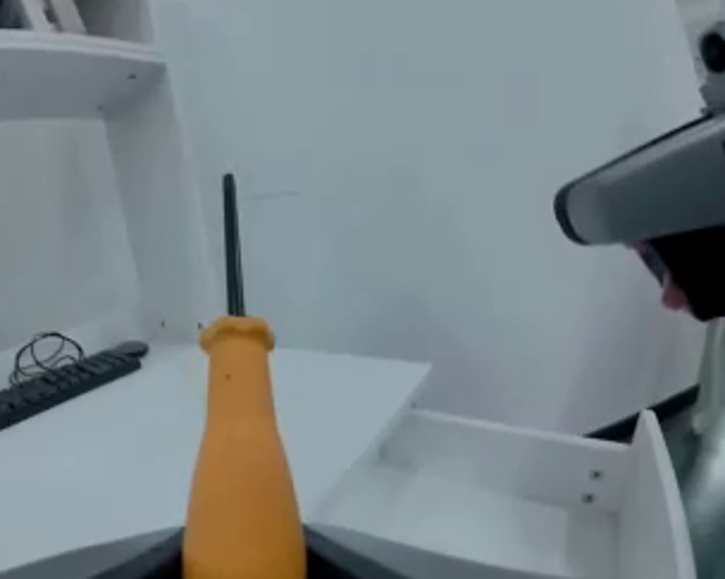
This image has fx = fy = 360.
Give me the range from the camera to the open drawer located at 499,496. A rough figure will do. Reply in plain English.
I'd estimate 38 cm.
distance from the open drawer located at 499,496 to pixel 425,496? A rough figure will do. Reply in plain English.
The distance is about 9 cm.
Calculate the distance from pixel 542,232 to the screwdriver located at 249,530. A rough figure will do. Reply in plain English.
Just about 85 cm.
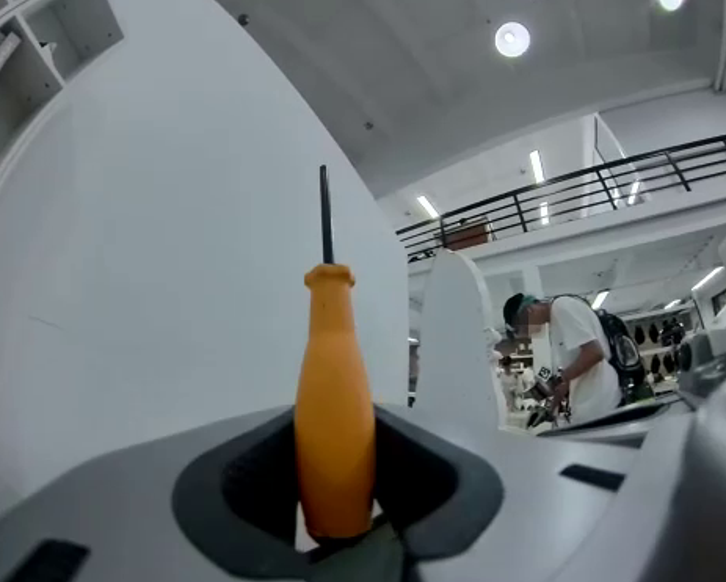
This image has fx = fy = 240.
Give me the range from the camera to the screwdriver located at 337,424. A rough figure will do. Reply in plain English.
I'd estimate 7 cm.
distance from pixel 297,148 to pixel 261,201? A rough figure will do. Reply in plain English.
The distance is about 46 cm.
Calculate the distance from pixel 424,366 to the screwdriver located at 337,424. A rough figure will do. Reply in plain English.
Just about 114 cm.
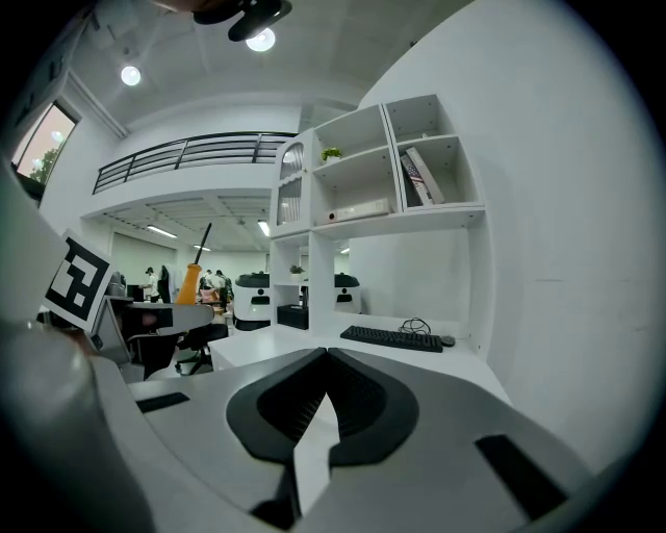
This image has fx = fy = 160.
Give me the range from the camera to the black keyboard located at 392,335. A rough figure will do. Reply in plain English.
I'd estimate 63 cm.
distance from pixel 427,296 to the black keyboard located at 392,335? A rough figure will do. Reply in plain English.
The distance is about 45 cm.
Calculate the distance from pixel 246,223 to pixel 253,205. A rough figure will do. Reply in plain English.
Just about 66 cm.
